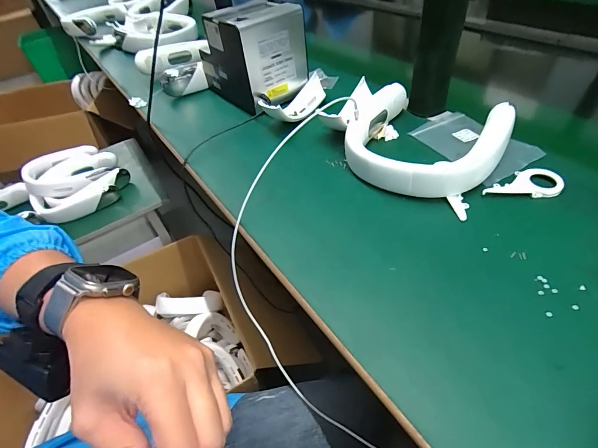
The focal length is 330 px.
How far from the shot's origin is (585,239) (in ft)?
1.082

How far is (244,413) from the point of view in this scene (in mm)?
417

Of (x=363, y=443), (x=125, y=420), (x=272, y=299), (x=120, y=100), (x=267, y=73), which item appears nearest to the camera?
(x=125, y=420)

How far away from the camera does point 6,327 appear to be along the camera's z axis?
11.12 inches

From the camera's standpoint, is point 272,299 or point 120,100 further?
point 120,100

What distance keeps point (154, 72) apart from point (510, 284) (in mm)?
799

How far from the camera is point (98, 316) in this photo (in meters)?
0.235

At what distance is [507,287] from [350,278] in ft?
0.528

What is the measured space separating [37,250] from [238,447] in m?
0.297

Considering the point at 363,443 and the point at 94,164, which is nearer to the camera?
the point at 363,443

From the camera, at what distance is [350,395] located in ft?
1.578

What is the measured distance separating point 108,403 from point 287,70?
1.793 feet

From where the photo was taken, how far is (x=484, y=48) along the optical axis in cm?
152.3

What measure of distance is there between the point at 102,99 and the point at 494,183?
6.054 feet

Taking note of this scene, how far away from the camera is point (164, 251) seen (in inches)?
37.18

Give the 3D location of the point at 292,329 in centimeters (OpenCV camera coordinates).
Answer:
(-1.6, 25.9, 80.0)

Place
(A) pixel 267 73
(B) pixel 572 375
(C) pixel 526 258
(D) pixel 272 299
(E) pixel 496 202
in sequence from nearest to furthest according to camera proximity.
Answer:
(B) pixel 572 375
(C) pixel 526 258
(E) pixel 496 202
(A) pixel 267 73
(D) pixel 272 299

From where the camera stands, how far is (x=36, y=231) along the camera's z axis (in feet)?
0.976

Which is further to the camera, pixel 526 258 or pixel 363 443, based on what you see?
pixel 363 443

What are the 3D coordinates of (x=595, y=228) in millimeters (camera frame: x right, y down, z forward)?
(306, 5, 337)

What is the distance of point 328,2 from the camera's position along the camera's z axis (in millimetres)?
1193

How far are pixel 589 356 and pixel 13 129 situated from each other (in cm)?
206.4

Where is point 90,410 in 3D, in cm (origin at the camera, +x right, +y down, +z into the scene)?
(-12.2, 11.0, 19.2)
